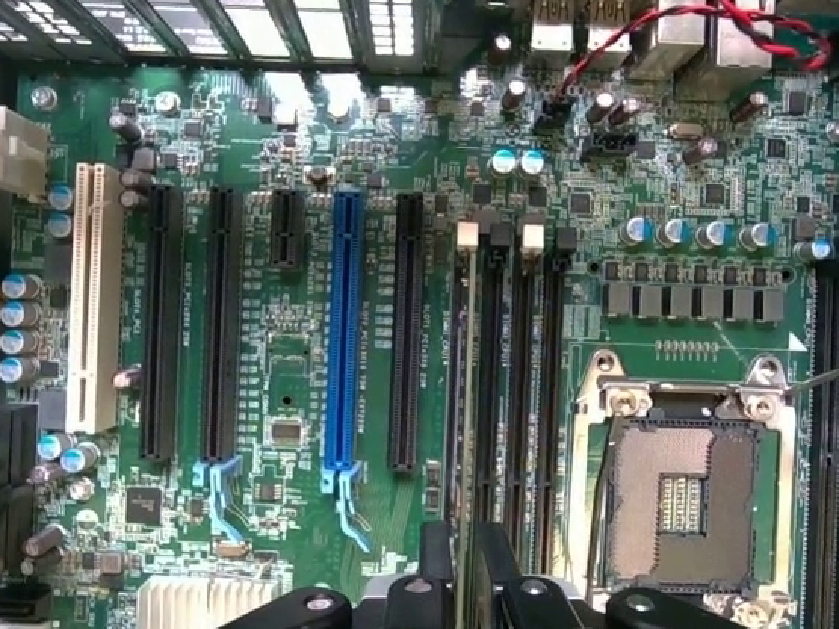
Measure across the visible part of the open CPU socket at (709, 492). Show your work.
Actual size ≈ 7.8 cm
Edges: (567, 487), (792, 495)
Apparent size = √((792 − 567)² + (495 − 487)²) = 225 px
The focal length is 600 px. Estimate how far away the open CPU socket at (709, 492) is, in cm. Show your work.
Distance = focal length × actual size / apparent size = 600 × 7.8 / 225 = 20.8 cm
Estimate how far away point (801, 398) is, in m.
0.202
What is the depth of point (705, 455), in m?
0.200
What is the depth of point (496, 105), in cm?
20.2
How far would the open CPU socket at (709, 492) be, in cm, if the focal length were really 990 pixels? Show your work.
Distance = focal length × actual size / apparent size = 990 × 7.8 / 225 = 34.3 cm
